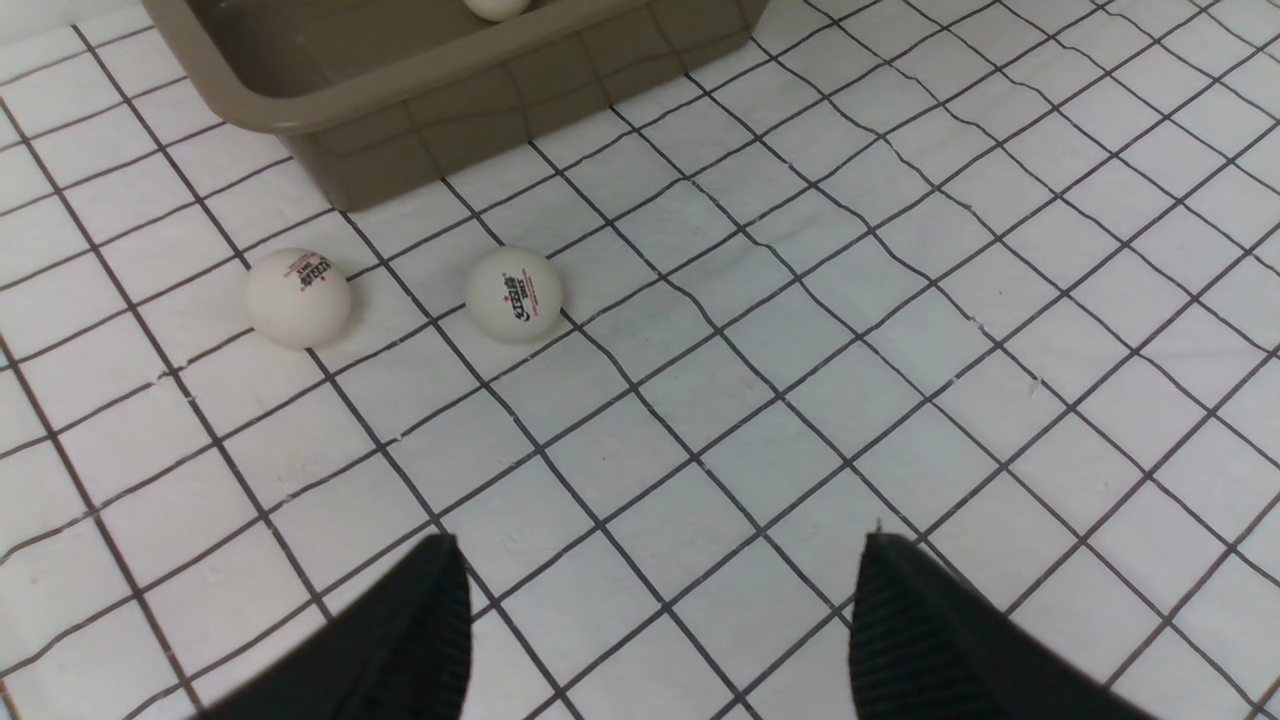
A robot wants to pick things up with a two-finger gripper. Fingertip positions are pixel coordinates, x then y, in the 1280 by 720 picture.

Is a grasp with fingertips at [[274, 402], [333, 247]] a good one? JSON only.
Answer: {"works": false, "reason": "blocked"}

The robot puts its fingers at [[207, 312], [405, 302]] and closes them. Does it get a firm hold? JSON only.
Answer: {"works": true}

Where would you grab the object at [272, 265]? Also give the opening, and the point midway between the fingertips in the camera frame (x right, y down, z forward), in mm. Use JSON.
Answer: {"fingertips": [[230, 344], [378, 293]], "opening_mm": 61, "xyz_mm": [-139, -22, 373]}

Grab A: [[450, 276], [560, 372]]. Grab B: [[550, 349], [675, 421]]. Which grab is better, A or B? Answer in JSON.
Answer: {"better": "A", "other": "misses"}

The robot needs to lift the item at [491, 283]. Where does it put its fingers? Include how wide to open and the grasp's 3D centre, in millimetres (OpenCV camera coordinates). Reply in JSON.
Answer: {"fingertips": [[441, 317], [585, 308]], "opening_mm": 60, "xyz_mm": [-55, -25, 383]}

